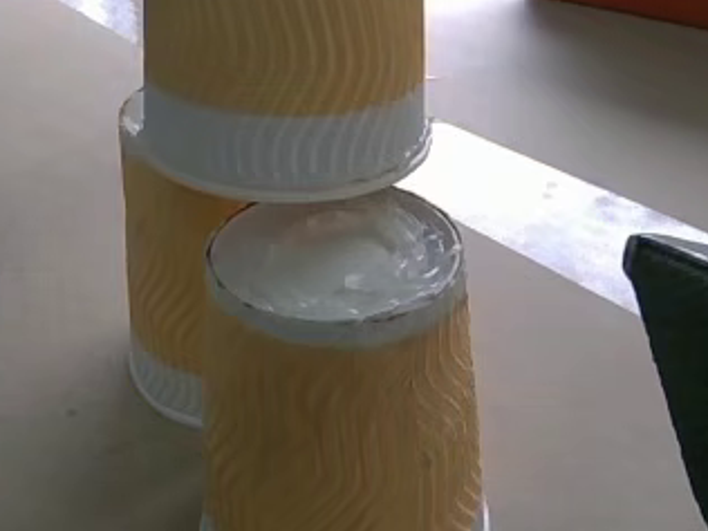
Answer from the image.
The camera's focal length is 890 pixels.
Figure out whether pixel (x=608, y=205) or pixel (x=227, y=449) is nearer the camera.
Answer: Depth-wise, of pixel (x=227, y=449) and pixel (x=608, y=205), the nearer is pixel (x=227, y=449).
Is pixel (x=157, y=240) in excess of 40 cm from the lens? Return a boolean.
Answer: false
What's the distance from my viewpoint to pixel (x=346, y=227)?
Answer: Pixel (x=346, y=227) is at a depth of 18.4 cm.
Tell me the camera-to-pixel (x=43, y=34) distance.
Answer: Pixel (x=43, y=34) lies at roughly 50.4 cm from the camera.
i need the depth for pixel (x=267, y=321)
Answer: In this image, the depth of pixel (x=267, y=321) is roughly 16.6 cm.
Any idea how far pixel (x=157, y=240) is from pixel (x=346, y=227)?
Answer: The Euclidean distance from pixel (x=157, y=240) to pixel (x=346, y=227) measures 6.9 cm.
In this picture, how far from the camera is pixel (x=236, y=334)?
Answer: The estimated depth of pixel (x=236, y=334) from the camera is 17.3 cm.
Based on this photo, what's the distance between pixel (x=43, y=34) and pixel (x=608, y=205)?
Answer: Pixel (x=608, y=205) lies at a distance from pixel (x=43, y=34) of about 34.3 cm.
